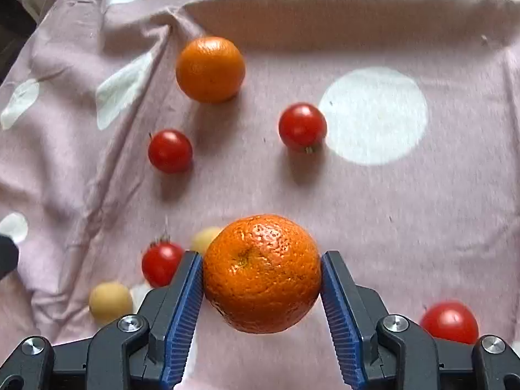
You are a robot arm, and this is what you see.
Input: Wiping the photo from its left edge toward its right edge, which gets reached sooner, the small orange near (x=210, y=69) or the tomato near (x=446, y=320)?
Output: the small orange
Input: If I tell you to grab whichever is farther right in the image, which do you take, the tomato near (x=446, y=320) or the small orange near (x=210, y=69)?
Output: the tomato
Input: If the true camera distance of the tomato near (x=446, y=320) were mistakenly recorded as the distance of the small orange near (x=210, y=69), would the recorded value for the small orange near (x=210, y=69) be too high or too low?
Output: too low
